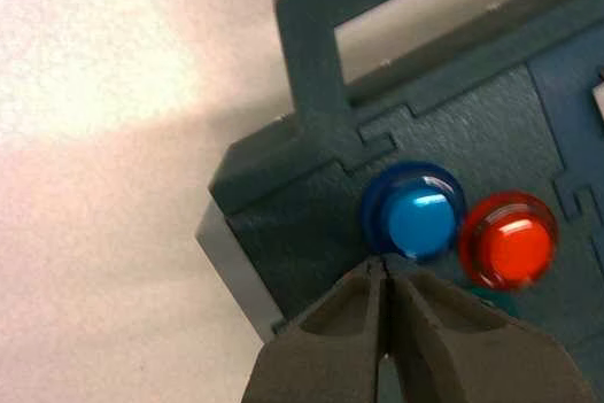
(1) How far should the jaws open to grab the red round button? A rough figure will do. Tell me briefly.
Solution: 1 inch or so.
